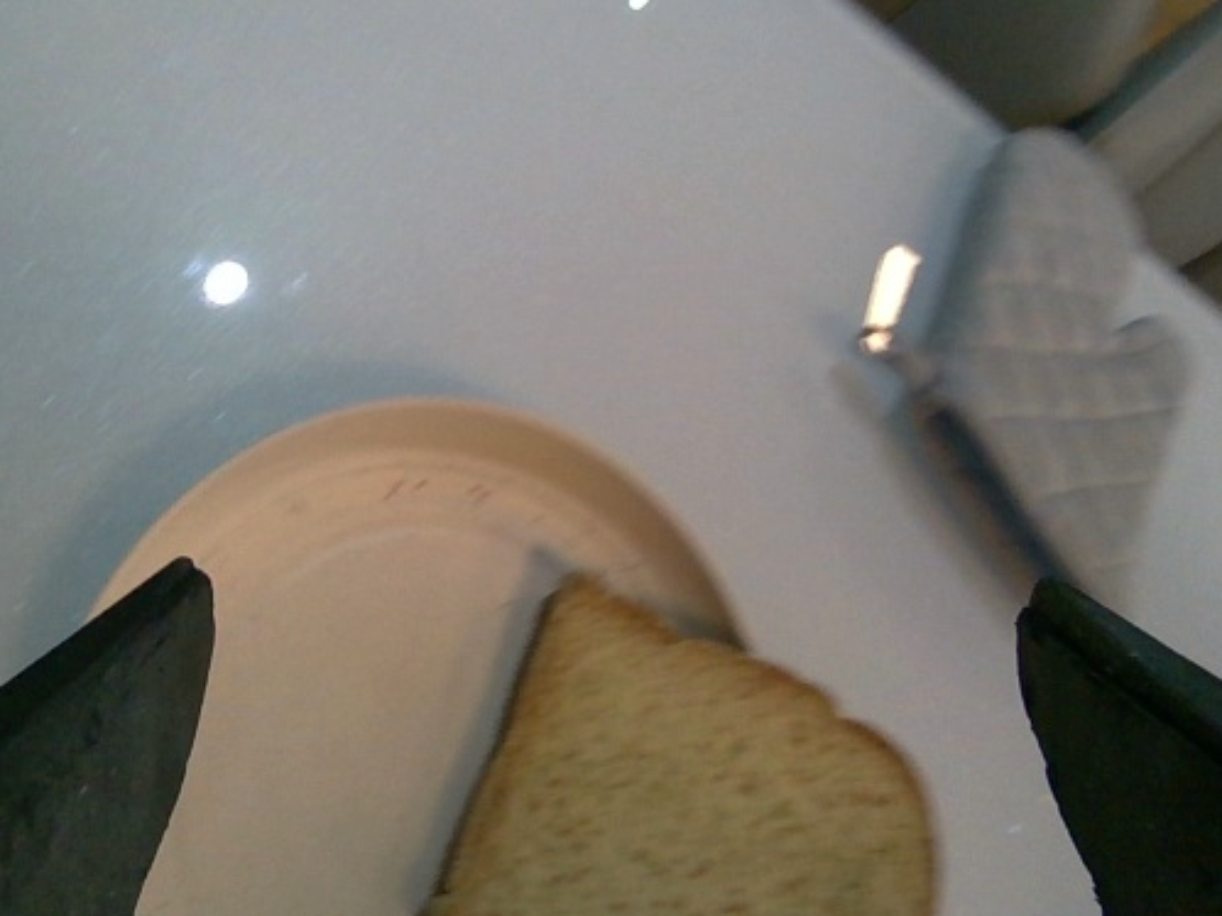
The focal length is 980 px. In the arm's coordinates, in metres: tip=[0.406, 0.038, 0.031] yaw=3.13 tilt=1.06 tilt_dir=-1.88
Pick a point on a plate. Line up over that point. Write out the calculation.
Plate: at (383, 547)
Spot straight below the gripper: (186, 769)
Error right in the picture ≈ 0.047 m
Error up in the picture ≈ 0.068 m
Picture right, in the arm's axes = (cos(yaw), sin(yaw)) = (cos(3.13), sin(3.13)) = (-1.000, 0.012)
Picture up, in the arm's axes = (-sin(yaw), cos(yaw)) = (-0.012, -1.000)
Move = error right × picture right + error up × picture up = 0.047 × (-1.000, 0.012) + 0.068 × (-0.012, -1.000) = (-0.048, -0.067) m
Goal = tip + move = (0.406, 0.038) + (-0.048, -0.067) = (0.358, -0.029) m
Distance to move = √((-0.048)² + (-0.067)²) = 0.082 m
Lined up already (within 0.02 m)? 0.082 ≥ 0.02, so no
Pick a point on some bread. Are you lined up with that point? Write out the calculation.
Bread: at (677, 811)
Spot straight below the gripper: (186, 769)
Error right in the picture ≈ 0.134 m
Error up in the picture ≈ -0.007 m
Picture right, in the arm's axes = (cos(yaw), sin(yaw)) = (cos(3.13), sin(3.13)) = (-1.000, 0.012)
Picture up, in the arm's axes = (-sin(yaw), cos(yaw)) = (-0.012, -1.000)
Move = error right × picture right + error up × picture up = 0.134 × (-1.000, 0.012) + (-0.007) × (-0.012, -1.000) = (-0.134, 0.009) m
Goal = tip + move = (0.406, 0.038) + (-0.134, 0.009) = (0.272, 0.047) m
Distance to move = √((-0.134)² + 0.009²) = 0.134 m
Lined up (within 0.02 m)? 0.134 ≥ 0.02, so no
